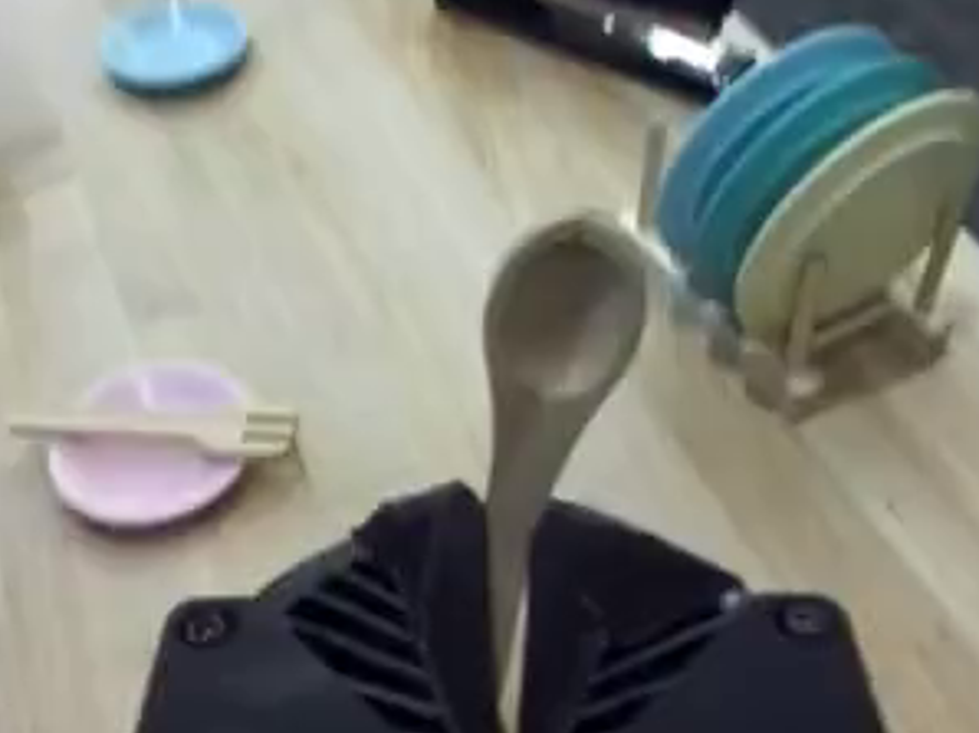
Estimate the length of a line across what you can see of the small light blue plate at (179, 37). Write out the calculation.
Actual span ≈ 7.9 cm
Edges: (103, 46), (248, 46)
Apparent span = 248 - 103 = 145 px
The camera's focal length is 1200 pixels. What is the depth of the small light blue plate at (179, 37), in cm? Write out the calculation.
Distance = focal length * actual span / apparent span = 1200 * 7.9 / 145 = 65.4 cm
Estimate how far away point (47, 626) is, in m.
0.422
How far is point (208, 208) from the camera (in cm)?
56.8
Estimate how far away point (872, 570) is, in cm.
42.7
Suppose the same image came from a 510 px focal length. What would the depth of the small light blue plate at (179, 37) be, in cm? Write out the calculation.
Distance = focal length * actual span / apparent span = 510 * 7.9 / 145 = 27.8 cm
